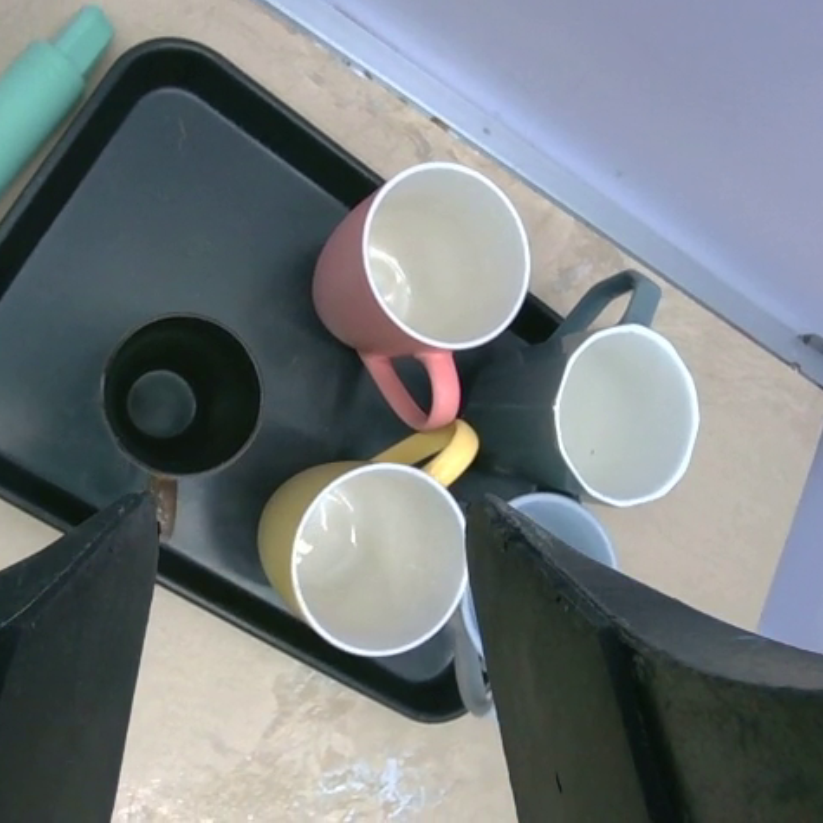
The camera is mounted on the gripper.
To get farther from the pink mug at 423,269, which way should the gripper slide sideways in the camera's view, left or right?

left

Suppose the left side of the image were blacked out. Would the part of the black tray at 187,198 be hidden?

yes

